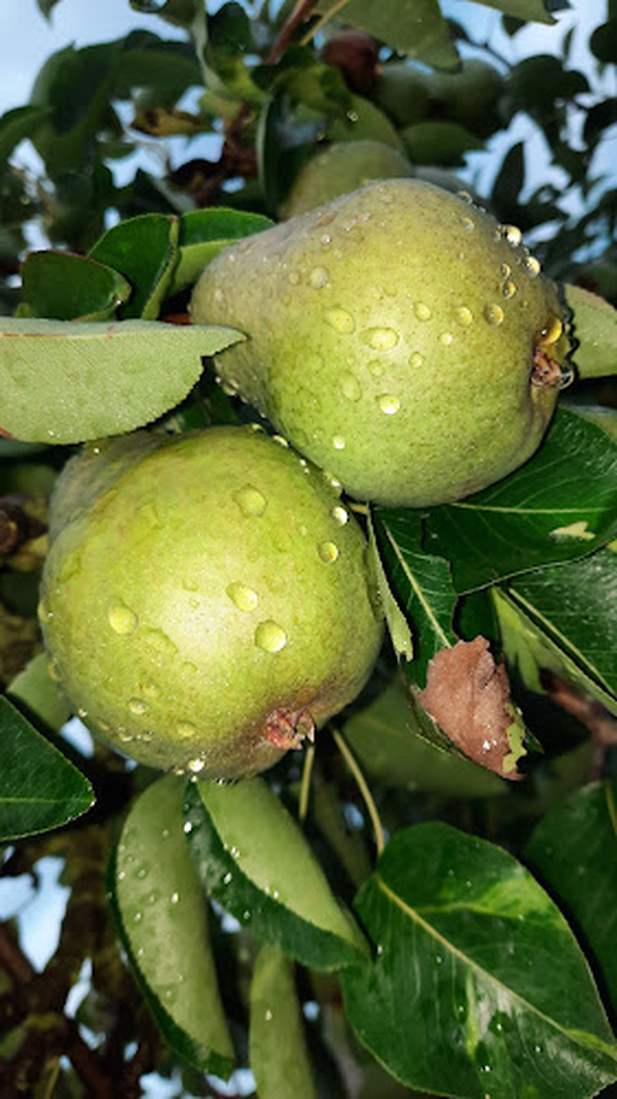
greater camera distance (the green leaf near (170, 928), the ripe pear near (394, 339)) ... the green leaf
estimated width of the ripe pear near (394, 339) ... 6.3 centimetres
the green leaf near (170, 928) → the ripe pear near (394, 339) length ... 15.8 centimetres
